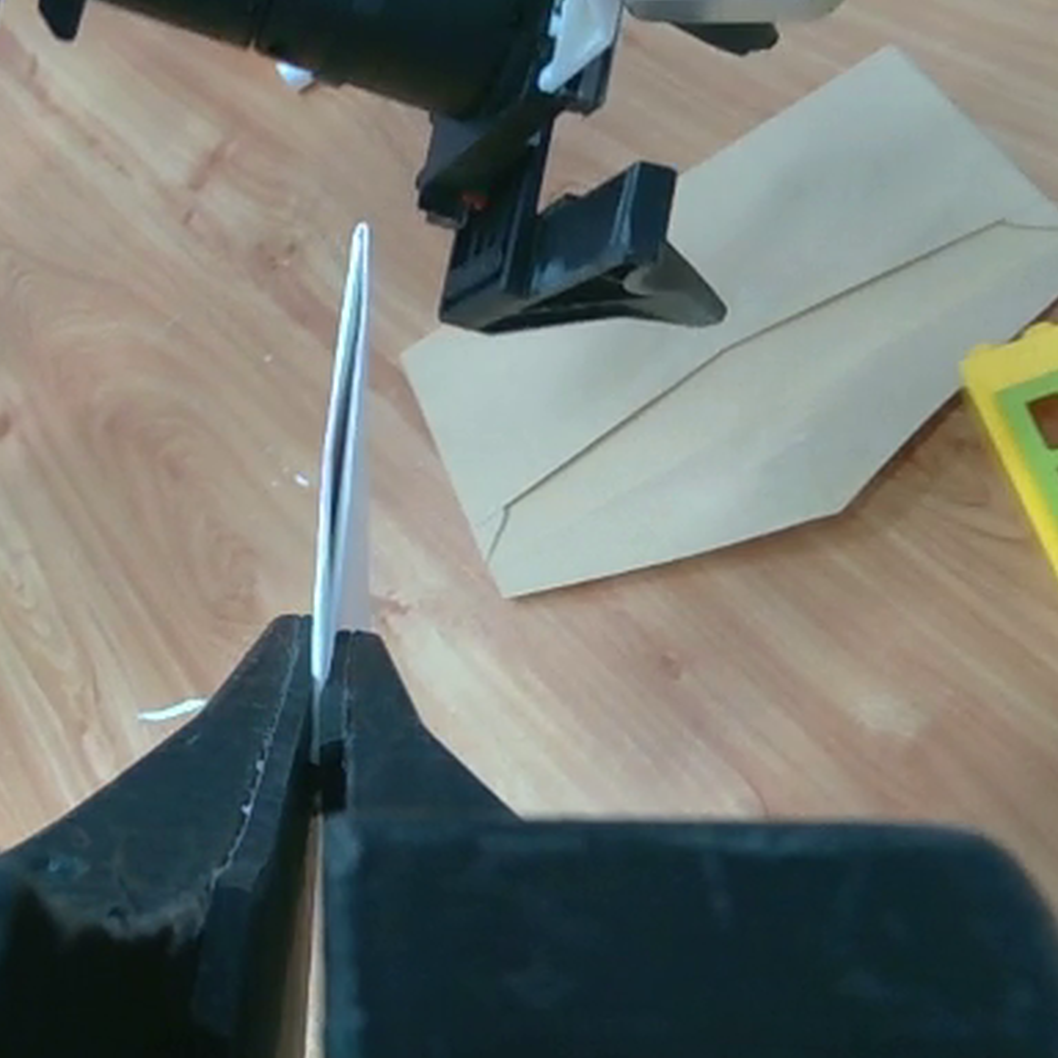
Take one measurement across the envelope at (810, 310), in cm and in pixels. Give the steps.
True size ≈ 22.0 cm
Edges: (473, 525), (1024, 175)
Size in the image = √((1024 - 473)² + (525 - 175)²) = 653 px
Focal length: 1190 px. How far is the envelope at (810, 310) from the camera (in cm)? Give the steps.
Depth = focal length × true size / size in the image = 1190 × 22.0 / 653 = 40.1 cm
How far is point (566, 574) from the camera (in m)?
0.410
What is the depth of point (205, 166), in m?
0.609
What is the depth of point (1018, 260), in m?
0.379
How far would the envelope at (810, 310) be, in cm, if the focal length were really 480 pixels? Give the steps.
Depth = focal length × true size / size in the image = 480 × 22.0 / 653 = 16.2 cm
